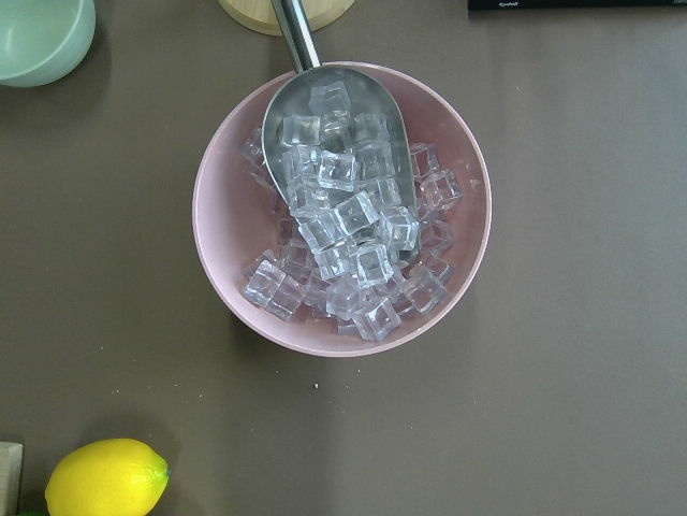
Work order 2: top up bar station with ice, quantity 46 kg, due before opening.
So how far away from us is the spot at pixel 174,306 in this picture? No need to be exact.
43 cm.
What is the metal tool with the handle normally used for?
Scooping up ice
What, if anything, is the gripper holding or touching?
No gripper can be seen in the photo, and nothing is visibly being held.
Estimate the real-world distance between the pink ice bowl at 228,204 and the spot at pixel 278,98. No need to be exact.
9 cm.
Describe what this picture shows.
A pink bowl of clear ice cubes with a metal scoop in it sits on a grey-brown surface, with a yellow lemon at the lower left and part of a pale green bowl at the upper left.
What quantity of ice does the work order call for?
The work order calls for 46 kg of ice.
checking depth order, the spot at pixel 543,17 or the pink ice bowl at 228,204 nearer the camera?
The pink ice bowl at 228,204.
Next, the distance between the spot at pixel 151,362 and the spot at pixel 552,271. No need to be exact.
34 cm.
